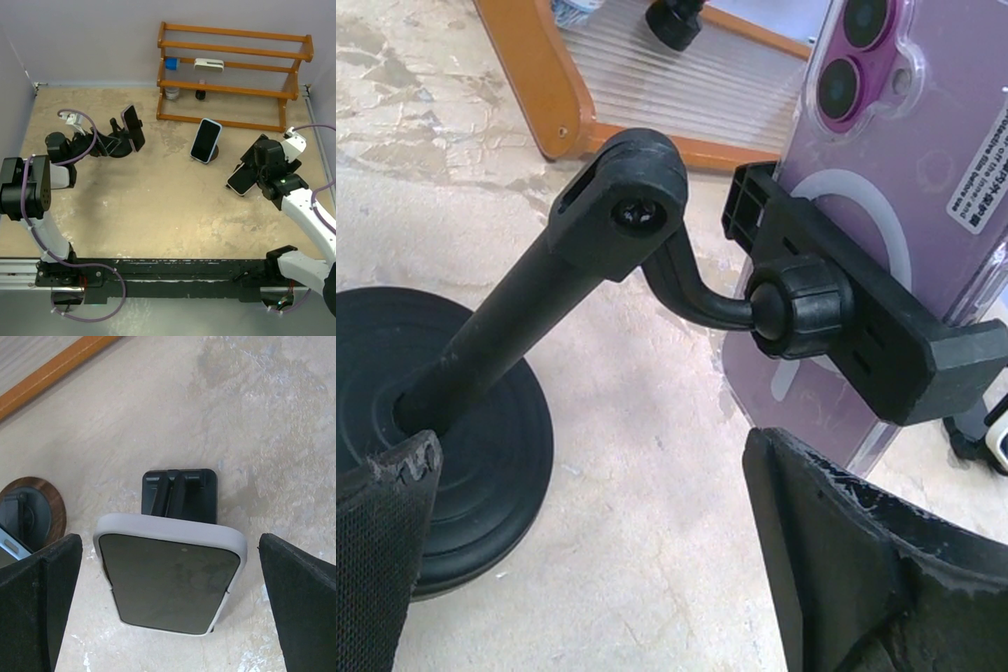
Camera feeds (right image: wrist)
The remaining forward travel before the fingers are even with the purple-cased phone at x=930, y=154 is 1.4 inches.
In the photo, the purple-cased phone at x=930, y=154 is found to the right of the gripper.
In the gripper's forward direction, the gap from the tips to the black arm stand at x=384, y=420 measures 1.2 inches.
